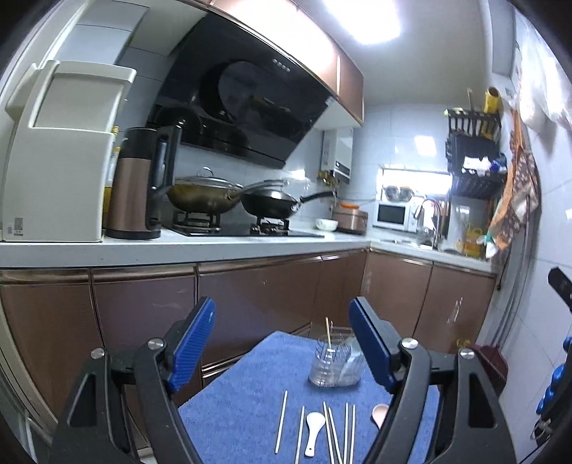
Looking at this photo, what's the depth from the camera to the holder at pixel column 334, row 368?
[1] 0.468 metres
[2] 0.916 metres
1
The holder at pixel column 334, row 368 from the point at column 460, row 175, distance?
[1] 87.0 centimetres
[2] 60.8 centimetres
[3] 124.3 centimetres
3
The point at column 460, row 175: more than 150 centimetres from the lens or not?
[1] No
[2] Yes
1
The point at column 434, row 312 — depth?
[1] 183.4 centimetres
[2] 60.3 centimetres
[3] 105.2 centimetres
3
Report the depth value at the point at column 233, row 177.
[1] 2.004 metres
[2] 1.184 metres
2
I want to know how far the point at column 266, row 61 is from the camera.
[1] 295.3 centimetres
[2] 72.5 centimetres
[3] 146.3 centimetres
2
